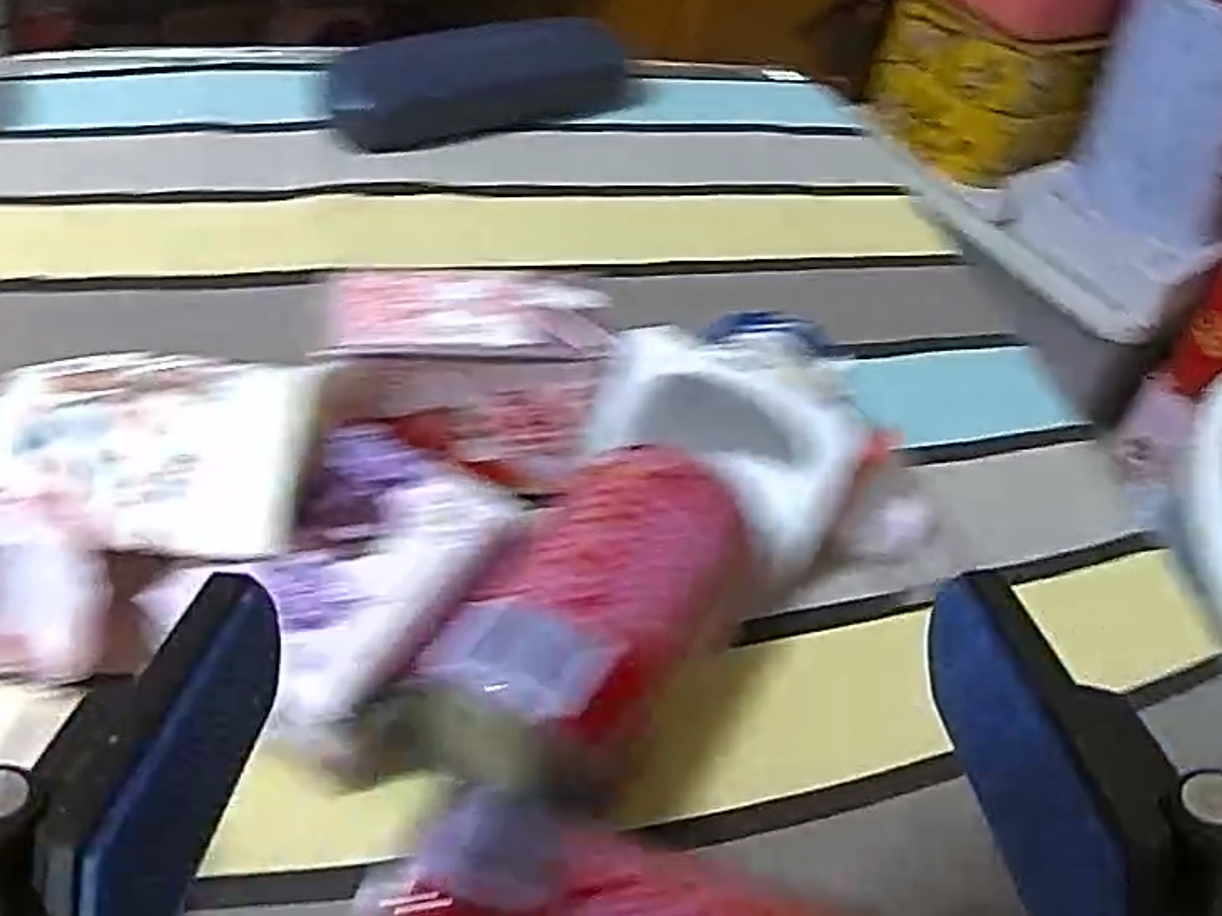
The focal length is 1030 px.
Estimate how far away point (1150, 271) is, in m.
0.871
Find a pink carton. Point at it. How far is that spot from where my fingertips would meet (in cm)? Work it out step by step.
Where the fingertips would meet: at (599, 583), depth ≈ 13.1 cm
Pink carton: at (480, 363), depth ≈ 24.7 cm
Ahead = object depth - fingertip depth = 24.7 - 13.1 = 11.6 cm
Right of the fingertips ≈ -2.9 cm
Down from the fingertips ≈ -2.3 cm
Total distance = √(ahead² + right² + down²) = √(11.6² + (-2.9)² + (-2.3)²) = 12.2 cm
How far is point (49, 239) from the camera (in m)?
0.326
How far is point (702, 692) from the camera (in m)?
0.238
